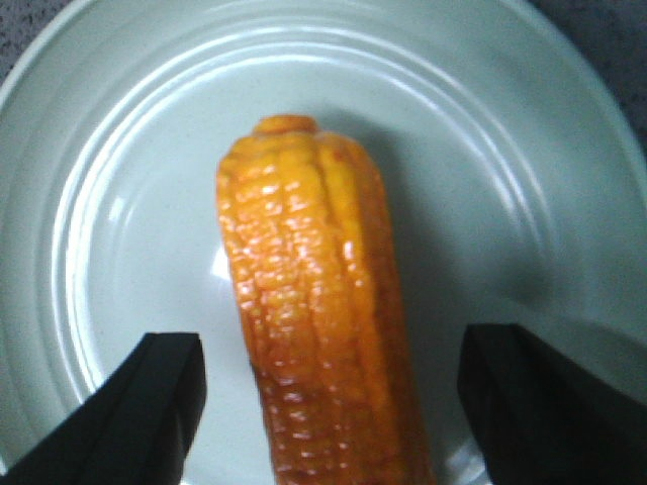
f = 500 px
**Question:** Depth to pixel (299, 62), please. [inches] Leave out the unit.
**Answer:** 5.8

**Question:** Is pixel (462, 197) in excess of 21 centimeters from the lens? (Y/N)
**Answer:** N

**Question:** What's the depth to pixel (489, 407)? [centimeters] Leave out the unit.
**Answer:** 8.3

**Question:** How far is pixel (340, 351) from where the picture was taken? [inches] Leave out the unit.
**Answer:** 4.5

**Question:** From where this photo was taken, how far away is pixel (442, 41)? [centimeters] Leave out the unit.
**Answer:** 13.1

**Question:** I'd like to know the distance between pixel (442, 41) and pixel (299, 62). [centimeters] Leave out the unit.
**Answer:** 4.1

